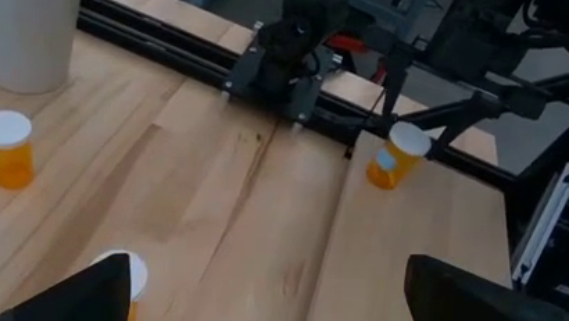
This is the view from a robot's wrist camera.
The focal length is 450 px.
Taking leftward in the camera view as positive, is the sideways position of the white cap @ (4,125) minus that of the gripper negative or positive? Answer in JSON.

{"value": "positive"}

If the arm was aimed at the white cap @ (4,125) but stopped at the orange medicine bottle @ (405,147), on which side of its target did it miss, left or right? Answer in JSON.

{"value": "right"}

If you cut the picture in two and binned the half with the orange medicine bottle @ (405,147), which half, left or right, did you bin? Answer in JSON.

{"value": "right"}

